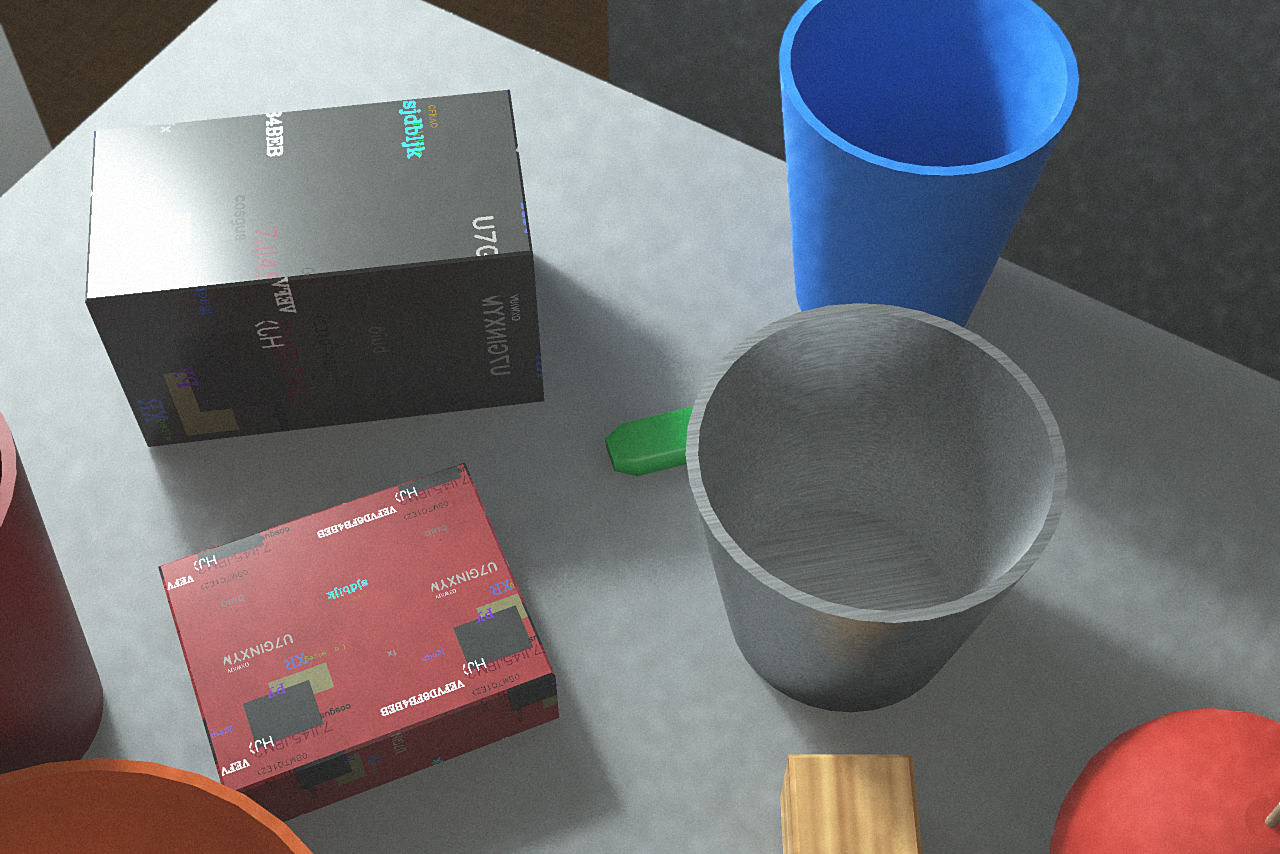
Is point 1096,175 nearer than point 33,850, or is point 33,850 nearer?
point 33,850

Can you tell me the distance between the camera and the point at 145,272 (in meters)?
0.446

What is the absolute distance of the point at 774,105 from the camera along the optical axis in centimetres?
91.3

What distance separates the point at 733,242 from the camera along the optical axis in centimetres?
54.5

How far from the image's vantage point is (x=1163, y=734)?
383 mm

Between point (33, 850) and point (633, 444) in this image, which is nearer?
point (33, 850)

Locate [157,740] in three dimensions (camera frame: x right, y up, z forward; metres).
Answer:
(-0.129, -0.084, 0.447)

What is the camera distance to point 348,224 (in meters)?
0.455

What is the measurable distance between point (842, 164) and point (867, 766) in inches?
6.11

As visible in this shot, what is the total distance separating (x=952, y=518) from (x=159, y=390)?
0.741 feet

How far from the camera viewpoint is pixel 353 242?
0.452 m

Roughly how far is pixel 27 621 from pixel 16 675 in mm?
16

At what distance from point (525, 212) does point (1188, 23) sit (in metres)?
0.401

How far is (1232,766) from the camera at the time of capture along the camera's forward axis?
36.9cm

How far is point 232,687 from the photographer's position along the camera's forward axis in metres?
0.425

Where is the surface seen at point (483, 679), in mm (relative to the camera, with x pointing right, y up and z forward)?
(-40, -64, 427)

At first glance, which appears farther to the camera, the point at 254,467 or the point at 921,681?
the point at 254,467
